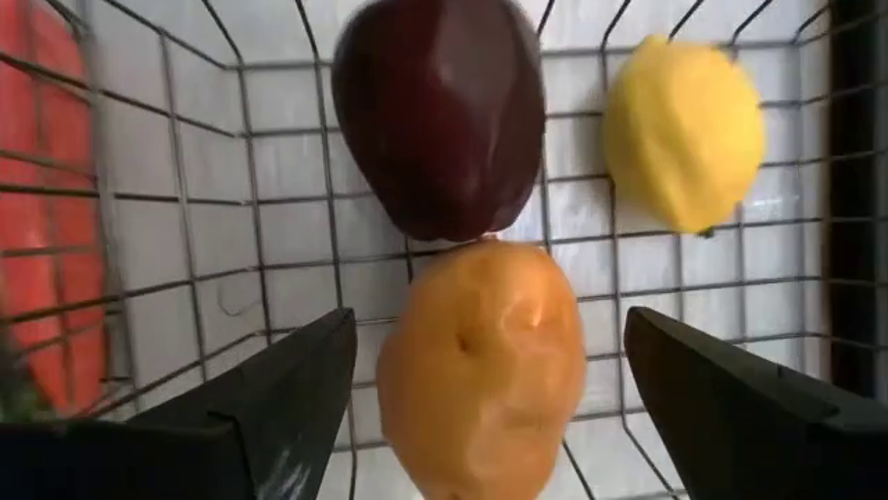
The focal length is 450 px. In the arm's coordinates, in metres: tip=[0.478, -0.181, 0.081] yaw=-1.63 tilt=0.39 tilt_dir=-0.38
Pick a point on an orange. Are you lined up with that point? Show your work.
Orange: at (477, 364)
Spot straight below the gripper: (481, 320)
Error right in the picture ≈ 0.000 m
Error up in the picture ≈ -0.012 m
Picture right, in the arm's axes = (cos(yaw), sin(yaw)) = (cos(-1.63), sin(-1.63)) = (-0.059, -0.998)
Picture up, in the arm's axes = (-sin(yaw), cos(yaw)) = (0.998, -0.059)
Move = error right × picture right + error up × picture up = 0.000 × (-0.059, -0.998) + (-0.012) × (0.998, -0.059) = (-0.012, 0.001) m
New position = tip + move = (0.478, -0.181) + (-0.012, 0.001) = (0.466, -0.180) m
Length of the move = √((-0.012)² + 0.001²) = 0.012 m
Lined up (within 0.02 m)? 0.012 < 0.02, so yes
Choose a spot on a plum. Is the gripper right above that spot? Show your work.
Plum: at (437, 114)
Spot straight below the gripper: (481, 320)
Error right in the picture ≈ -0.013 m
Error up in the picture ≈ 0.053 m
Picture right, in the arm's axes = (cos(yaw), sin(yaw)) = (cos(-1.63), sin(-1.63)) = (-0.059, -0.998)
Picture up, in the arm's axes = (-sin(yaw), cos(yaw)) = (0.998, -0.059)
Move = error right × picture right + error up × picture up = -0.013 × (-0.059, -0.998) + 0.053 × (0.998, -0.059) = (0.054, 0.010) m
New position = tip + move = (0.478, -0.181) + (0.054, 0.010) = (0.532, -0.171) m
Length of the move = √(0.054² + 0.010²) = 0.055 m
Lined up (within 0.02 m)? 0.055 ≥ 0.02, so no
